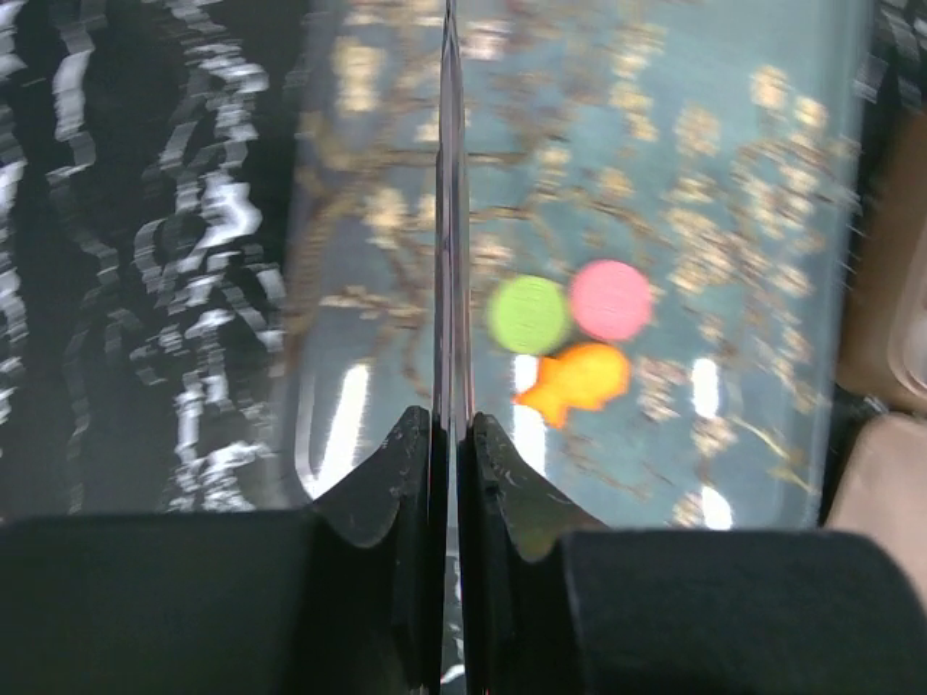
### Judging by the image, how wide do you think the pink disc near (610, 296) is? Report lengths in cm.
Around 4.7 cm across.

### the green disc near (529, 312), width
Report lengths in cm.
That'd be about 4.5 cm.

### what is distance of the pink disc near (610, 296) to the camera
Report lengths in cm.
Maybe 31.8 cm.

